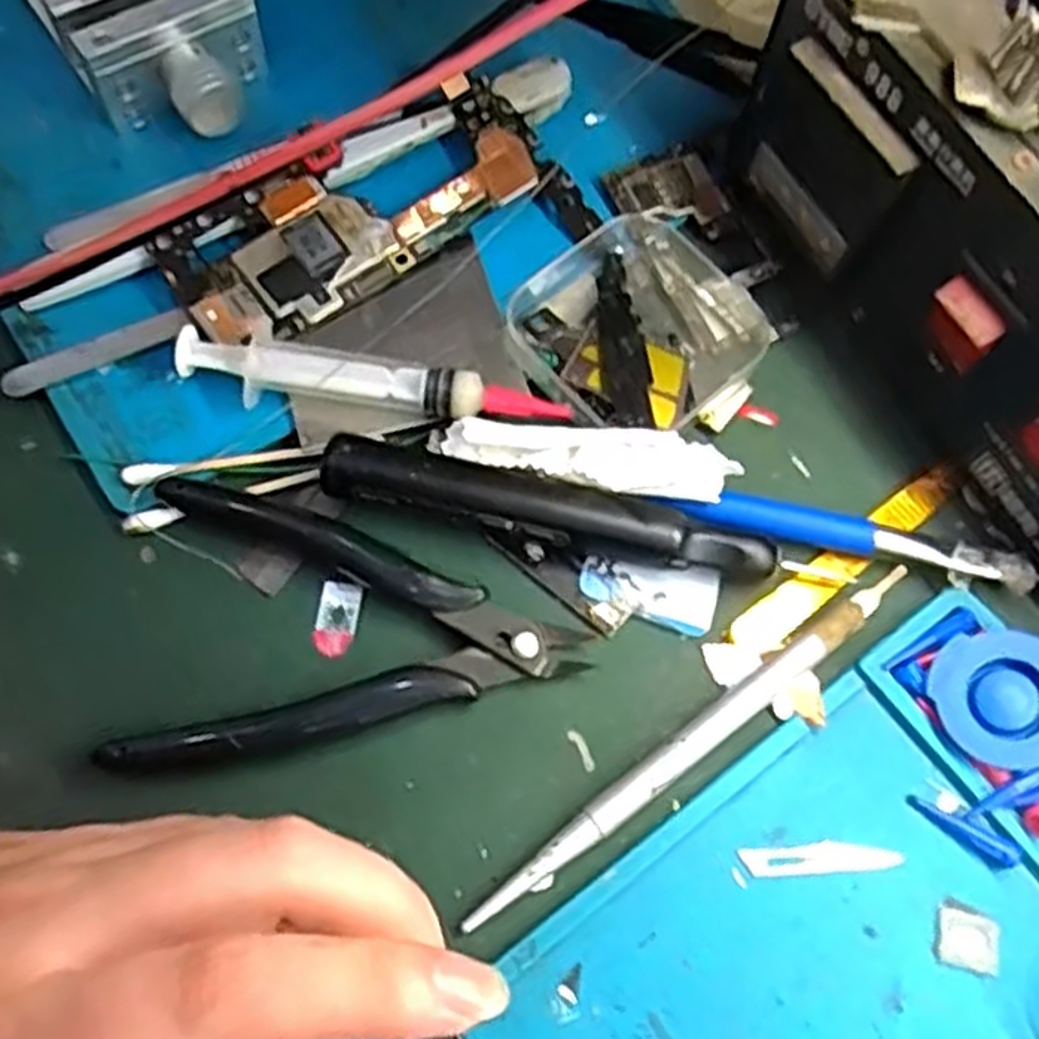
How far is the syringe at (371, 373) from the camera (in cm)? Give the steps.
Edge pixels: (172, 358), (568, 421)
True size across the view ≈ 11.1 cm
Size in pixels = √((568 − 172)² + (421 − 358)²) = 401 px
Focal length ≈ 990 px
Depth = focal length × true size / size in pixels = 990 × 11.1 / 401 = 27.4 cm
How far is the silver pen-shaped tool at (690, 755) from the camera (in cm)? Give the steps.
Edge pixels: (461, 931), (906, 568)
True size across the view ≈ 14.5 cm
Size in pixels = √((906 − 461)² + (931 − 568)²) = 574 px
Depth = focal length × true size / size in pixels = 990 × 14.5 / 574 = 25.0 cm
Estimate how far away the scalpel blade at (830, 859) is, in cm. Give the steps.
Edge pixels: (742, 864), (901, 854)
True size across the view ≈ 3.9 cm
Size in pixels = √((901 − 742)² + (864 − 854)²) = 159 px
Depth = focal length × true size / size in pixels = 990 × 3.9 / 159 = 24.3 cm
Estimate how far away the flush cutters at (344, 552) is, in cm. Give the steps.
Edge pixels: (94, 757), (590, 635)
True size across the view ≈ 13.5 cm
Size in pixels = √((590 − 94)² + (757 − 635)²) = 511 px
Depth = focal length × true size / size in pixels = 990 × 13.5 / 511 = 26.2 cm
